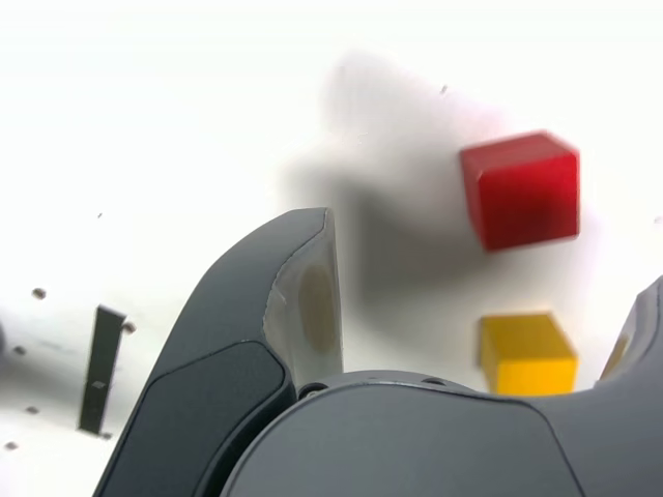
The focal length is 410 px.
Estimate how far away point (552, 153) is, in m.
0.169
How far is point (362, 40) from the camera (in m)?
0.183
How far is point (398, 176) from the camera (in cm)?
21.2
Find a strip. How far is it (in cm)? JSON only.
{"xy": [101, 368], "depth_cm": 30.6}
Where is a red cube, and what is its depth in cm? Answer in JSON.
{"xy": [520, 189], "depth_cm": 17.3}
